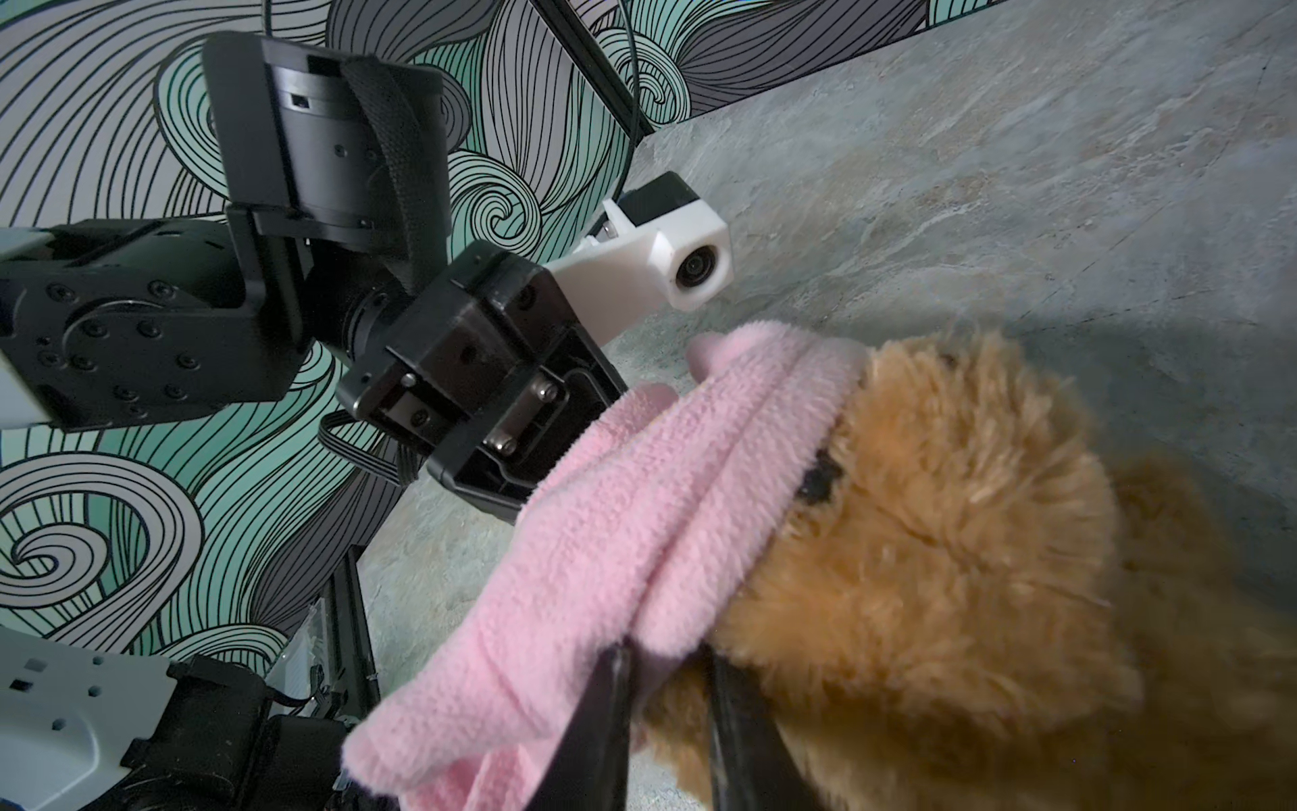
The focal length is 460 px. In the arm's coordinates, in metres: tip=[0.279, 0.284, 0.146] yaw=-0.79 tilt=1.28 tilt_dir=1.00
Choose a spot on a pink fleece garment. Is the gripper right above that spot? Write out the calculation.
Pink fleece garment: at (650, 519)
Going straight down, the gripper lands at: (662, 659)
Gap right in the image ≈ 0.015 m, after correcting for the viewing angle (in raw pixels, the point is left of the landing spot)
Gap up in the image ≈ 0.015 m
Image right, in the arm's axes = (cos(yaw), sin(yaw)) = (cos(-0.79), sin(-0.79)) = (0.704, -0.710)
Image up, in the arm's axes = (-sin(yaw), cos(yaw)) = (0.710, 0.704)
Move = gap right × image right + gap up × image up = 0.015 × (0.704, -0.710) + 0.015 × (0.710, 0.704) = (0.021, 0.000) m
Target = tip + move = (0.279, 0.284) + (0.021, 0.000) = (0.300, 0.284) m
Length of the move = √(0.021² + 0.000²) = 0.021 m
Lined up (within 0.02 m)? 0.021 ≥ 0.02, so no
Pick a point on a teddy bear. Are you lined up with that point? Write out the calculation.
Teddy bear: at (966, 705)
Going straight down, the gripper lands at: (662, 659)
Gap right in the image ≈ 0.050 m
Gap up in the image ≈ -0.010 m
Image right, in the arm's axes = (cos(yaw), sin(yaw)) = (cos(-0.79), sin(-0.79)) = (0.704, -0.710)
Image up, in the arm's axes = (-sin(yaw), cos(yaw)) = (0.710, 0.704)
Move = gap right × image right + gap up × image up = 0.050 × (0.704, -0.710) + (-0.010) × (0.710, 0.704) = (0.028, -0.043) m
Target = tip + move = (0.279, 0.284) + (0.028, -0.043) = (0.307, 0.241) m
Length of the move = √(0.028² + (-0.043)²) = 0.051 m
Lined up (within 0.02 m)? 0.051 ≥ 0.02, so no
